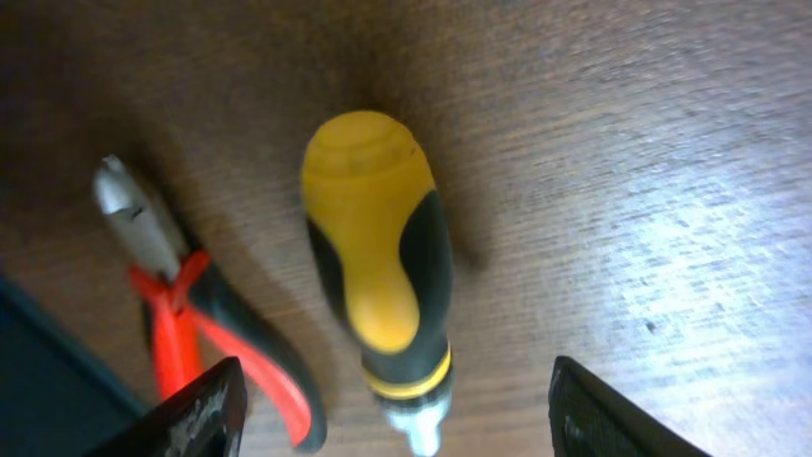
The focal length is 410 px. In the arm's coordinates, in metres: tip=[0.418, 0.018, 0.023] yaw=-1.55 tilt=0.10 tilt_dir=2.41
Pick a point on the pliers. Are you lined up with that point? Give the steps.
Pliers: at (193, 304)
Going straight down, the gripper lands at: (401, 372)
Offset right in the image ≈ -0.057 m
Offset up in the image ≈ 0.005 m
Image right, in the arm's axes = (cos(yaw), sin(yaw)) = (cos(-1.55), sin(-1.55)) = (0.021, -1.000)
Image up, in the arm's axes = (-sin(yaw), cos(yaw)) = (1.000, 0.021)
Move = offset right * image right + offset up * image up = -0.057 * (0.021, -1.000) + 0.005 * (1.000, 0.021) = (0.004, 0.057) m
New position = tip + move = (0.418, 0.018) + (0.004, 0.057) = (0.422, 0.075) m
Length of the move = sqrt(0.004^2 + 0.057^2) = 0.057 m
Lined up (within 0.02 m)? 0.057 >= 0.02, so no
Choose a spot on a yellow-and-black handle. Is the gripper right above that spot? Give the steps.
Yellow-and-black handle: at (376, 220)
Going straight down, the gripper lands at: (401, 372)
Offset right in the image ≈ -0.004 m
Offset up in the image ≈ 0.042 m
Image right, in the arm's axes = (cos(yaw), sin(yaw)) = (cos(-1.55), sin(-1.55)) = (0.021, -1.000)
Image up, in the arm's axes = (-sin(yaw), cos(yaw)) = (1.000, 0.021)
Move = offset right * image right + offset up * image up = -0.004 * (0.021, -1.000) + 0.042 * (1.000, 0.021) = (0.042, 0.005) m
New position = tip + move = (0.418, 0.018) + (0.042, 0.005) = (0.460, 0.023) m
Length of the move = sqrt(0.042^2 + 0.005^2) = 0.042 m
Lined up (within 0.02 m)? 0.042 >= 0.02, so no
